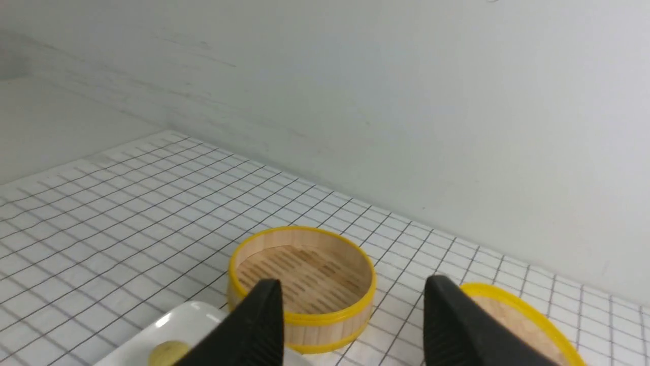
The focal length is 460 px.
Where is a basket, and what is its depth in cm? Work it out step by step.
Location: (321, 267)
Edges: (240, 244), (367, 323)
Size in the image = sqrt((367 - 240)^2 + (323 - 244)^2) = 150 px
Actual size: about 23.2 cm
Depth = focal length * actual size / size in the image = 460 * 23.2 / 150 = 71.1 cm
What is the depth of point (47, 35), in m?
1.405
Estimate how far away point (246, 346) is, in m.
0.082
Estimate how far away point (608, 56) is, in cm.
70.0
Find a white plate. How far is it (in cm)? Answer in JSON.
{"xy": [188, 323], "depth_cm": 64.4}
